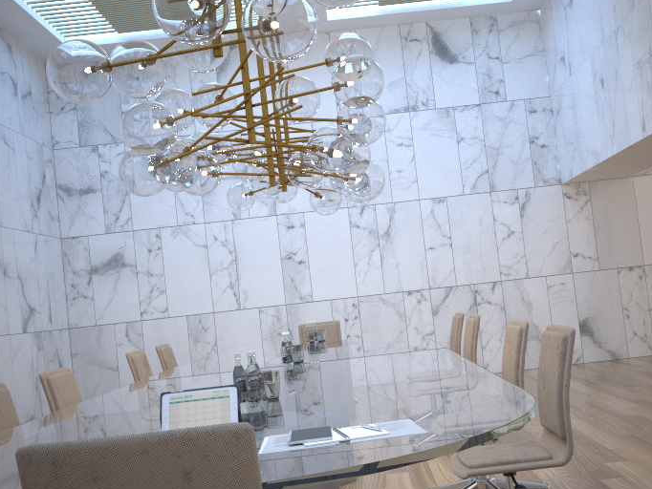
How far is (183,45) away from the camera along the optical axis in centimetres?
424

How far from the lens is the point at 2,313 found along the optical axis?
971 cm

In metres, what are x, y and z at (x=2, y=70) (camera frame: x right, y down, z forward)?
(-3.93, -2.12, 10.51)

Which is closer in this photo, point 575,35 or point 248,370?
point 248,370

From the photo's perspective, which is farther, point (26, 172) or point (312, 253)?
point (312, 253)

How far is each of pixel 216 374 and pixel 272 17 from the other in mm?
3009

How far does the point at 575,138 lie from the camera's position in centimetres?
1075

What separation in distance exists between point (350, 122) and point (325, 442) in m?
2.75

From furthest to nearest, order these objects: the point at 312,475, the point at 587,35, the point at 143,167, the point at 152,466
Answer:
1. the point at 587,35
2. the point at 143,167
3. the point at 312,475
4. the point at 152,466

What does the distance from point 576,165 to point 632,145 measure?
2.10 m

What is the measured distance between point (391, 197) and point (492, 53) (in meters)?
2.48

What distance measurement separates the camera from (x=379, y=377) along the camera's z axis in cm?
405

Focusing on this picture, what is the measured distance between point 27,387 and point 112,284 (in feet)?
6.91

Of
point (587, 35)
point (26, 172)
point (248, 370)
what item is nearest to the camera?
point (248, 370)

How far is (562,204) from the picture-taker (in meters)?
11.7

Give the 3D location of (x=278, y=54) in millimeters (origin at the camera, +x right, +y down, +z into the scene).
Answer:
(-172, -693, 3110)

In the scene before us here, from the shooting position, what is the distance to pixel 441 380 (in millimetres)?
3608

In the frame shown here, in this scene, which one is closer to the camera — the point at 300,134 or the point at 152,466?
the point at 152,466

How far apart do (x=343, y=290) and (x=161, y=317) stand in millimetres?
2542

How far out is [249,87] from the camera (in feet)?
15.6

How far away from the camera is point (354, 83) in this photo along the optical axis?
443 centimetres

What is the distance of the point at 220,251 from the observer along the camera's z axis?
466 inches

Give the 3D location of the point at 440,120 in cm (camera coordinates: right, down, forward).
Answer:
(160, -173, 1183)
